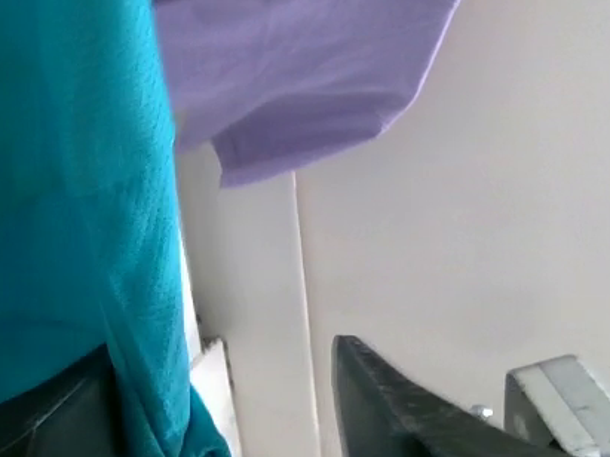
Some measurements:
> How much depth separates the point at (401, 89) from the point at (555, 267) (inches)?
5 inches.
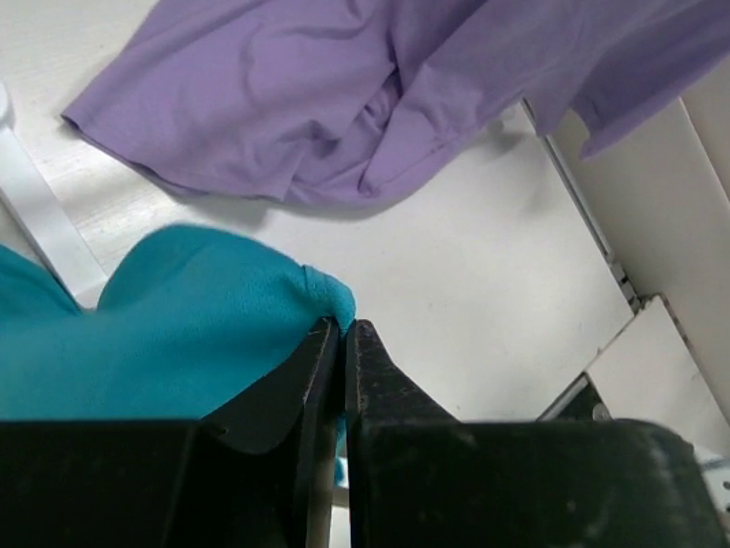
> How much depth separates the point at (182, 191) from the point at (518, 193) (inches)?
8 inches.
